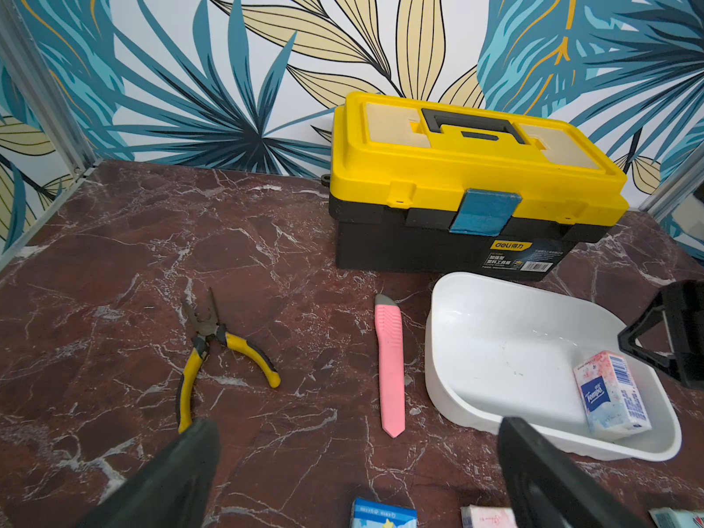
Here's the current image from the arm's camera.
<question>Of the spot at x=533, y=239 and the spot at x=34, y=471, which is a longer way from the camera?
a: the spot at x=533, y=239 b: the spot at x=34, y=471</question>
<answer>a</answer>
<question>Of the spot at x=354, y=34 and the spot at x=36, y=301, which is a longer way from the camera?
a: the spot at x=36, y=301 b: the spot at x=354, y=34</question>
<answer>b</answer>
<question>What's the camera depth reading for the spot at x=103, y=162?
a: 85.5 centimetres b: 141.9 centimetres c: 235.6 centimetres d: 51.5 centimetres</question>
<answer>d</answer>
